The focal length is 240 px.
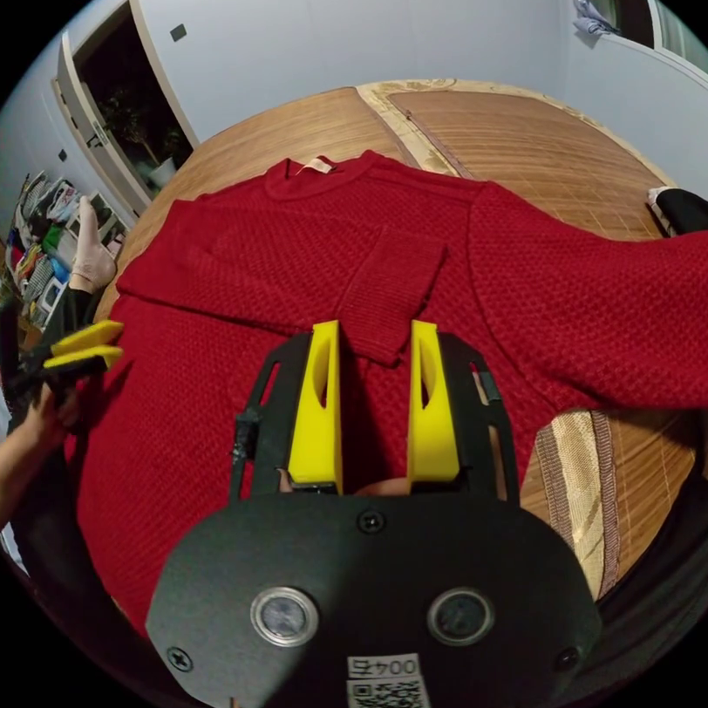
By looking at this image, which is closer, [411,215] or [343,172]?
[411,215]

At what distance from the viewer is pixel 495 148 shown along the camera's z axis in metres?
0.274

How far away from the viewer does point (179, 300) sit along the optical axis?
0.261 metres

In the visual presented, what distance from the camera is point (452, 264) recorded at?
0.608ft

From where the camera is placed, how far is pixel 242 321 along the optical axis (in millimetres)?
217

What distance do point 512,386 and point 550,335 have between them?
0.045 m

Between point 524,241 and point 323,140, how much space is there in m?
0.473

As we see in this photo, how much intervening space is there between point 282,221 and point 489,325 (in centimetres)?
26.2

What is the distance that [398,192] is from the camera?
9.58 inches

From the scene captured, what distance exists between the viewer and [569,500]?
0.107 metres

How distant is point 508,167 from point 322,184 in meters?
0.280

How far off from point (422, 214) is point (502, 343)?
0.161m

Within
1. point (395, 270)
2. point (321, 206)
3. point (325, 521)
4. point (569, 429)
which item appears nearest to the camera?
point (325, 521)

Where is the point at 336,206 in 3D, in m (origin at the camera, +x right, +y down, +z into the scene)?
(-0.024, -0.177, 0.259)

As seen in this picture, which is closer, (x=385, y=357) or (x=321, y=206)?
(x=385, y=357)

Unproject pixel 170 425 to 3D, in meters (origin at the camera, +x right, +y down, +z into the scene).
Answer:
(-0.184, 0.074, 0.200)

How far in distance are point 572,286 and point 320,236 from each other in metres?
0.241

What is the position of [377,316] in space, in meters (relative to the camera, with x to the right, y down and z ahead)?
(0.018, -0.029, 0.183)

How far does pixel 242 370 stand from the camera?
0.655 ft

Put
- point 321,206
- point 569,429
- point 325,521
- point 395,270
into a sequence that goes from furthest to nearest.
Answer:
point 321,206, point 395,270, point 569,429, point 325,521

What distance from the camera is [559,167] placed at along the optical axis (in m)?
0.230

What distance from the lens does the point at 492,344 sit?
14.8cm

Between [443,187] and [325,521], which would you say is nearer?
[325,521]
